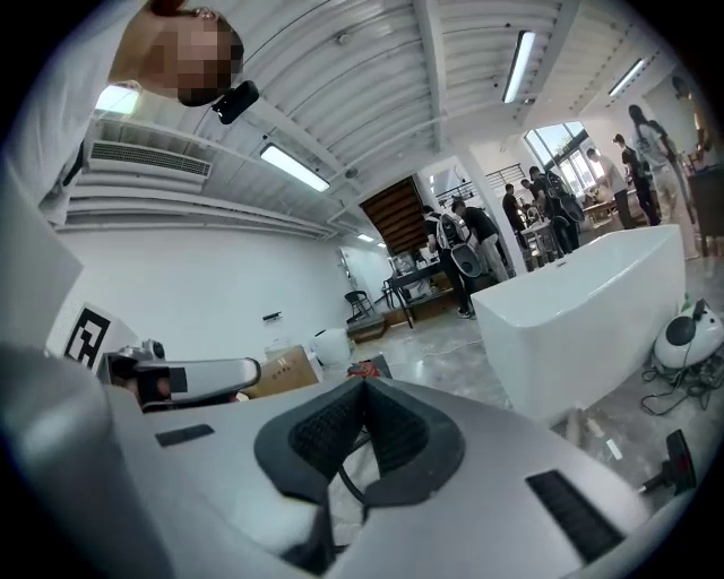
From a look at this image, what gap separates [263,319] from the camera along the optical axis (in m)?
2.203

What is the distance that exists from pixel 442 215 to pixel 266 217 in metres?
2.655

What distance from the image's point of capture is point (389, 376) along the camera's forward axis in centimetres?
117.6

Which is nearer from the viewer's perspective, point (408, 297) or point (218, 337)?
point (218, 337)

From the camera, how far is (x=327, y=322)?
3384mm

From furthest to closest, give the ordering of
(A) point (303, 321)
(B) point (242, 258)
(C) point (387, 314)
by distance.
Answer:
(C) point (387, 314) → (A) point (303, 321) → (B) point (242, 258)

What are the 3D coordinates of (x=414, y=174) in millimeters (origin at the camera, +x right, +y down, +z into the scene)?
(1079, -2443, 3151)

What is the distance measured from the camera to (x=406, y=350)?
6.810 ft

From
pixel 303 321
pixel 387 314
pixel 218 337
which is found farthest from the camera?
pixel 387 314

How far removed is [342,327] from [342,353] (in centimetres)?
118.4

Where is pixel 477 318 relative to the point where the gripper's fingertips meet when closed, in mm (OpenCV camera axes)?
(838, 155, 997)

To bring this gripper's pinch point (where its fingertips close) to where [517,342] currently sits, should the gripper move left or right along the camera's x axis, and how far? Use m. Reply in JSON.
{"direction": "right", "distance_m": 0.585}

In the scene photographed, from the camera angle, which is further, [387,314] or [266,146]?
[387,314]

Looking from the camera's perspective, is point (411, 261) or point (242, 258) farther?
point (411, 261)

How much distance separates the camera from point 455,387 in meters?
1.056

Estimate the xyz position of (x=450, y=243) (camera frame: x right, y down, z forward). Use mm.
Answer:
(1130, -598, 2041)

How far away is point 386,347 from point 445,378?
126.4 centimetres

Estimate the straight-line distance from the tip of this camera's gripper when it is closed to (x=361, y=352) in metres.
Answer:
2.701

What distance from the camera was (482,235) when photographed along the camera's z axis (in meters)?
2.275

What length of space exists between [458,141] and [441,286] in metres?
2.791

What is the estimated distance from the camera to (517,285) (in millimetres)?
857

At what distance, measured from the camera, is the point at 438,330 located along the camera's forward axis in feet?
7.216

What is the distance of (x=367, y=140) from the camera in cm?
206.4

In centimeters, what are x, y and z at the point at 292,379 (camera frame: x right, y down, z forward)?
(-61.9, 78.0, 132.6)

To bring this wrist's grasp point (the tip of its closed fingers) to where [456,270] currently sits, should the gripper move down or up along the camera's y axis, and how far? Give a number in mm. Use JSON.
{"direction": "up", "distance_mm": 308}

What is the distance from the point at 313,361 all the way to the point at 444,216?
8.015 feet

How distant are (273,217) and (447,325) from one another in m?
3.201
